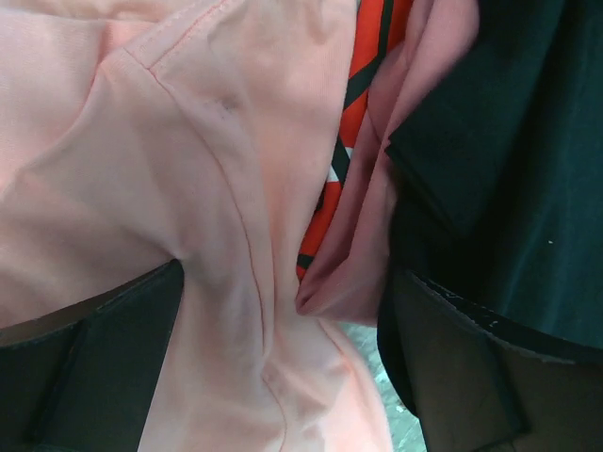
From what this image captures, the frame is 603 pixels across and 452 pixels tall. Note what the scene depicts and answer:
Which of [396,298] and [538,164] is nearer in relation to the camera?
[538,164]

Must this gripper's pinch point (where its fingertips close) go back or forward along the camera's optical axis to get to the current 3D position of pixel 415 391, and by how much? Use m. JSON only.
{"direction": "back", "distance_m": 0.030}

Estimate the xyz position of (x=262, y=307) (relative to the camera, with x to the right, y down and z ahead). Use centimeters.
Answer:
(-1.7, 3.5, 16.3)

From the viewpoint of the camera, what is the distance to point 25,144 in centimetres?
11.5

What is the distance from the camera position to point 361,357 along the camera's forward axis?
19.8cm

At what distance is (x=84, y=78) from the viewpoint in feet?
0.378

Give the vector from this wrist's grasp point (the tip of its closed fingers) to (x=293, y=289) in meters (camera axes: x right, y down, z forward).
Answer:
(0.003, 0.009, 0.012)

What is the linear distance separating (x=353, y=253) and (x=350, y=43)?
0.079 metres

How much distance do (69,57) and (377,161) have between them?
103mm

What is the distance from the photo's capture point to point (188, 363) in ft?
0.524

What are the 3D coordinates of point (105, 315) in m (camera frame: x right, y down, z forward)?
(-0.049, 0.022, 0.093)

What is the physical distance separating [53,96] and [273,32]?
7.5cm

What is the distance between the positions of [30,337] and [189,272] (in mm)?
74

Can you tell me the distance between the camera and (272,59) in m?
0.133

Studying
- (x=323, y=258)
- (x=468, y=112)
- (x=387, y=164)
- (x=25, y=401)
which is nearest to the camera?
(x=25, y=401)

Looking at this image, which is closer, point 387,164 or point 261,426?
point 387,164

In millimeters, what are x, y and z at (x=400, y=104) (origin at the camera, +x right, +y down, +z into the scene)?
(33, -40, 119)

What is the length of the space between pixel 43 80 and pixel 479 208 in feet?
0.450

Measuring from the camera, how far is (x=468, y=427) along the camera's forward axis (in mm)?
81

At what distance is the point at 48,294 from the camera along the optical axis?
131 mm

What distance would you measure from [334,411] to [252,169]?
146mm

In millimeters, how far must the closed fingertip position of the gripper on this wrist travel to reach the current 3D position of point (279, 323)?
36

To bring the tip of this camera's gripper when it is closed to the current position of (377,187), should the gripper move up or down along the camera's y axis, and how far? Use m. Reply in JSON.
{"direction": "up", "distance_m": 0.032}

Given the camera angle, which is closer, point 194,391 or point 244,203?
point 244,203

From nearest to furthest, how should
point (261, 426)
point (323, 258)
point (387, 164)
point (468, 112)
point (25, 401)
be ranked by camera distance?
point (25, 401) < point (468, 112) < point (387, 164) < point (323, 258) < point (261, 426)

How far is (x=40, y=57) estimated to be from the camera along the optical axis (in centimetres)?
10.9

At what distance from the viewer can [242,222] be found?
147 millimetres
